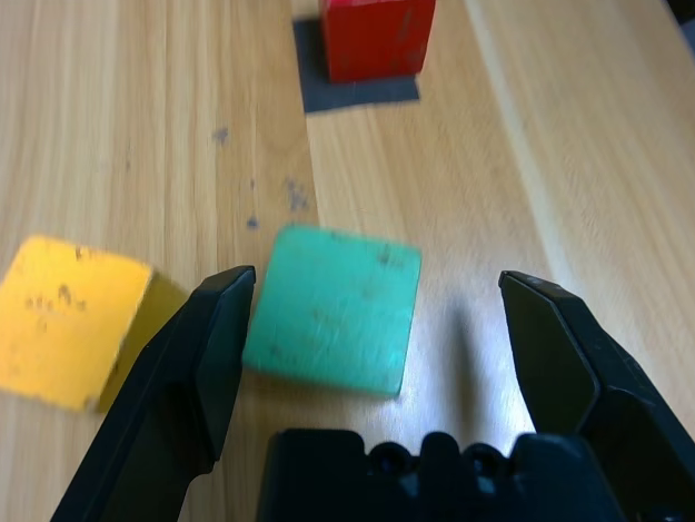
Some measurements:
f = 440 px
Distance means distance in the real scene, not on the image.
The Euclidean distance from the point at column 229, row 114 to the point at column 533, row 394 measures 15.4 centimetres.
From the lens, the point at column 410, row 445 is about 13.5 centimetres away.
From the lens, the point at column 19, row 203 is about 16.8 centimetres away.
